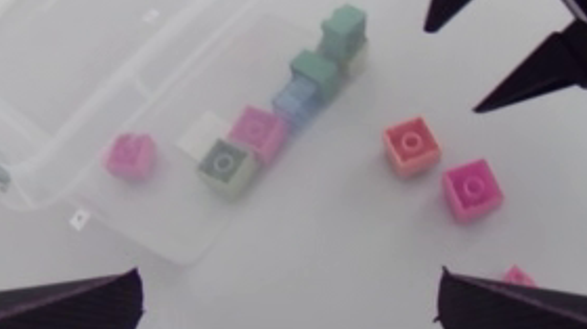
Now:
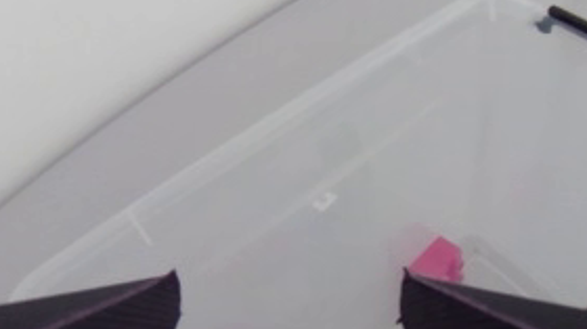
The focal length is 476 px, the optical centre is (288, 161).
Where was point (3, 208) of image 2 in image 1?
out of view
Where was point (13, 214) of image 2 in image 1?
out of view
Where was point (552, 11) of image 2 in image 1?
out of view
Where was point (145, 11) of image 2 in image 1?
out of view
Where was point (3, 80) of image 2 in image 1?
out of view
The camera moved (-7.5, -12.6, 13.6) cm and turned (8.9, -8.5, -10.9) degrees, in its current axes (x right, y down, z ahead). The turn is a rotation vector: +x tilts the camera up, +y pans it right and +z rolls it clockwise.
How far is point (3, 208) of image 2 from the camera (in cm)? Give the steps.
Match in image 1: out of view, so can't triangulate
Estimated depth ≈ 45.6 cm
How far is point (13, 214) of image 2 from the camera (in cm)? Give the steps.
Match in image 1: out of view, so can't triangulate
Estimated depth ≈ 44.5 cm
